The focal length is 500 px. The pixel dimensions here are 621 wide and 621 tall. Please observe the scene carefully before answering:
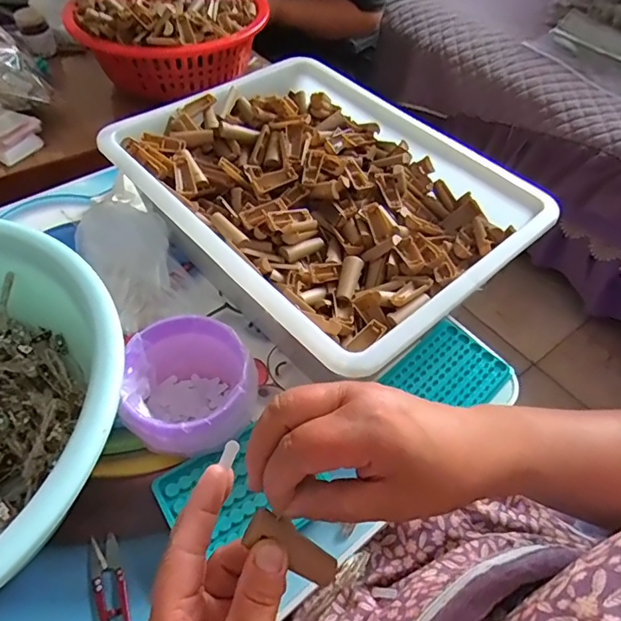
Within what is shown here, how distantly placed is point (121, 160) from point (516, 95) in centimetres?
93.4

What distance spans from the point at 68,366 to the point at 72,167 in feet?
1.339

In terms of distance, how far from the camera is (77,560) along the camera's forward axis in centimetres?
40.8

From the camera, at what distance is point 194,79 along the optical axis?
79.9cm

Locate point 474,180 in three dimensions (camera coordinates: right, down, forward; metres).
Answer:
(0.187, -0.148, 0.572)

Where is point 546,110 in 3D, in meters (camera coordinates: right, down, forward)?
(0.497, -0.422, 1.056)

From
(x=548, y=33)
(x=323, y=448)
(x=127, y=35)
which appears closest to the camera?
(x=323, y=448)

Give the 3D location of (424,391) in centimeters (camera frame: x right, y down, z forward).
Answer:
(11.7, 8.3, 51.4)

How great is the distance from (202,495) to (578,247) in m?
1.152

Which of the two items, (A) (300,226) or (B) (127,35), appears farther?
(B) (127,35)

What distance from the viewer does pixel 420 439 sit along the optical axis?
24.5cm

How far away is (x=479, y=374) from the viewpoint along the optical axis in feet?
1.730

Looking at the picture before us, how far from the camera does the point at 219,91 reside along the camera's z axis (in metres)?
0.616

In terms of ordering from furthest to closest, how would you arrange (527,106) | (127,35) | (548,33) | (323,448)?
1. (548,33)
2. (527,106)
3. (127,35)
4. (323,448)

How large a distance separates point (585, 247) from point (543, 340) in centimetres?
23.2

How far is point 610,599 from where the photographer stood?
0.219 metres

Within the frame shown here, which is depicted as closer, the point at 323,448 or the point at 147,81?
the point at 323,448

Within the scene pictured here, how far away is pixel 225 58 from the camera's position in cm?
80.6

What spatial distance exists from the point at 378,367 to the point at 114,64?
683 mm

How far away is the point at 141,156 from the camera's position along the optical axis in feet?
1.778

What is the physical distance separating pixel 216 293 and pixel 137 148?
179mm

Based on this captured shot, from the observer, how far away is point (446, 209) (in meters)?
0.582
